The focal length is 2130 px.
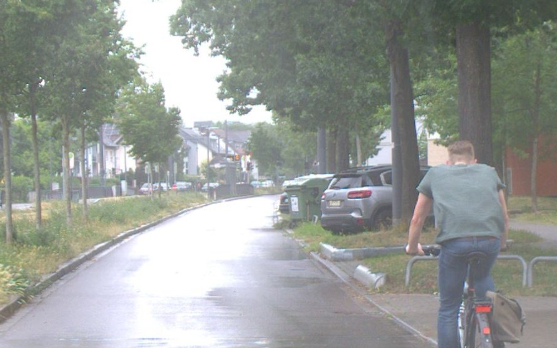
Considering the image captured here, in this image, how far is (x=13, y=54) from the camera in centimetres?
3524

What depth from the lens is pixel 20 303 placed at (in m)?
23.8

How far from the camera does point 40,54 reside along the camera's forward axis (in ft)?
114

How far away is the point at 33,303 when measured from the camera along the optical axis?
80.8ft

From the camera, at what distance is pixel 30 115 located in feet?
119

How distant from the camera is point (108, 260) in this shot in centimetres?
3845

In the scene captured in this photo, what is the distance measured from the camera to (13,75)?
3550 cm

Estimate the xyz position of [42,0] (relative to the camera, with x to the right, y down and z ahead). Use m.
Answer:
(-3.97, -2.89, 35.68)

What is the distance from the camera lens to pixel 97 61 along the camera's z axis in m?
42.0

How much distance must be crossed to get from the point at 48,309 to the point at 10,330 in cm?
324

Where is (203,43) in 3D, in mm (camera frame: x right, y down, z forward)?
(-2323, -3997, 65796)

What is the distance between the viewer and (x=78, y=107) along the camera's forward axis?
50.0 m

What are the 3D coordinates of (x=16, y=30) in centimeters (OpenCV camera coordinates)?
(-438, -238, 3551)
